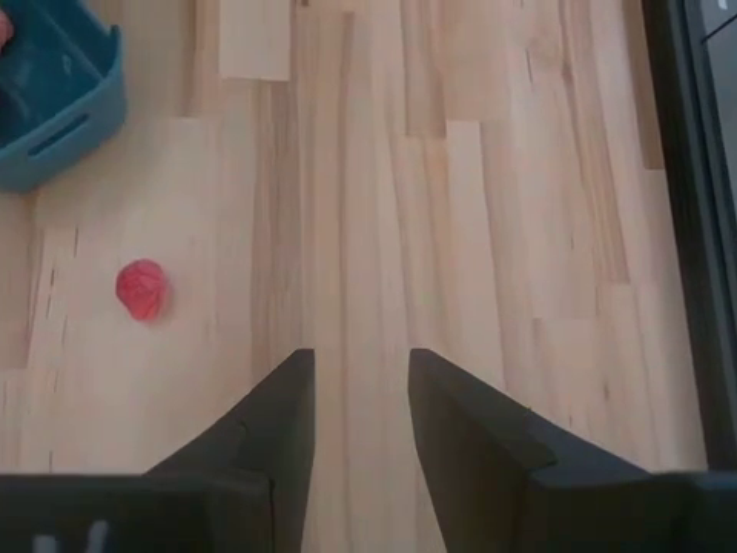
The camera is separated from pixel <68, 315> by 23.9 cm.
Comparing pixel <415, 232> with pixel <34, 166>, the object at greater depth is pixel <415, 232>.
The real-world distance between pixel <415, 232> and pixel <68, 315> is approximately 19.5 cm.
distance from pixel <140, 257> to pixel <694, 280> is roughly 33.7 cm
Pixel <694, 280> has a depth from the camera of 33.4 cm.
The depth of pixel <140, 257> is 25.4 cm.
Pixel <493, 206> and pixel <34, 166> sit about 25.2 cm from each other.
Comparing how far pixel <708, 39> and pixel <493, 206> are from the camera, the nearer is pixel <493, 206>.
